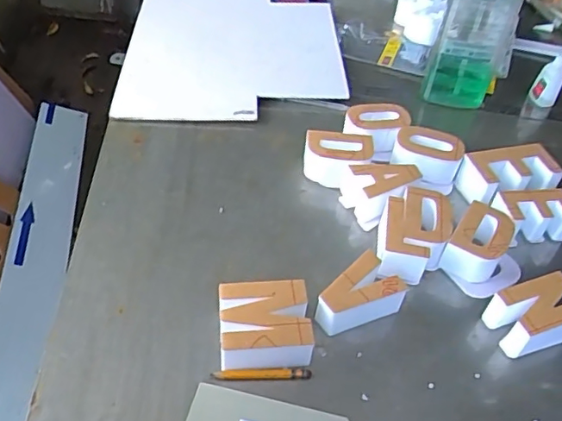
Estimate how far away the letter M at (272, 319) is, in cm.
52.0
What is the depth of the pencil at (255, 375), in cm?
50.7
